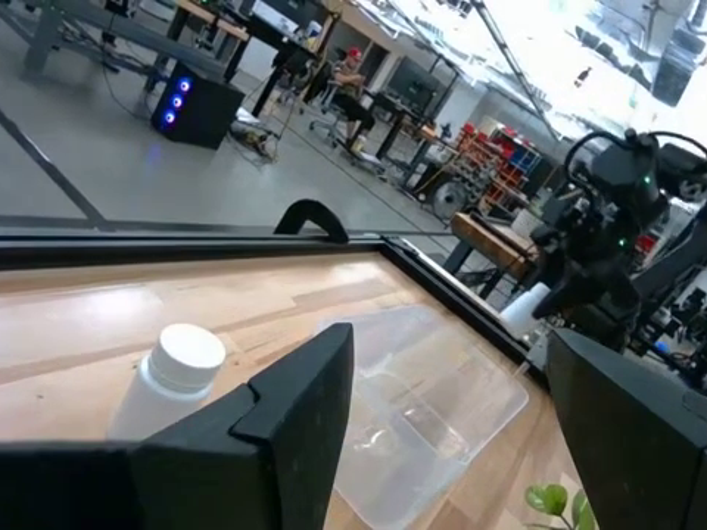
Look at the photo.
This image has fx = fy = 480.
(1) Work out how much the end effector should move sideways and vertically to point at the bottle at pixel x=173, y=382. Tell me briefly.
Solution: Jog 0.137 metres to the left and 0.085 metres down.
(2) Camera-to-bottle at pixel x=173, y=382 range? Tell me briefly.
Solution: The depth is 0.249 metres.
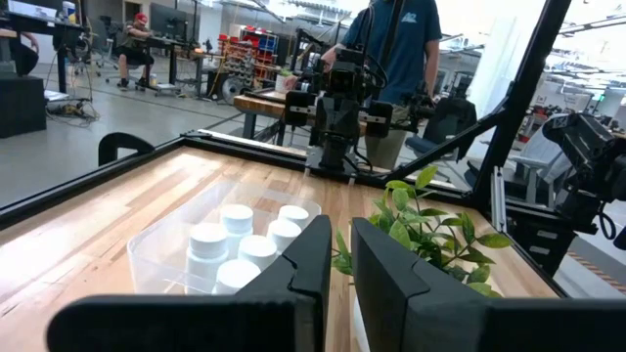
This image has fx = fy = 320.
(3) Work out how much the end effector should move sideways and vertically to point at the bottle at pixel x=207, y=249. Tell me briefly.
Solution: Jog 0.113 metres to the left and 0.110 metres down.
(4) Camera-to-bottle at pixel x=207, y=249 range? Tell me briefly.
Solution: The depth is 0.300 metres.
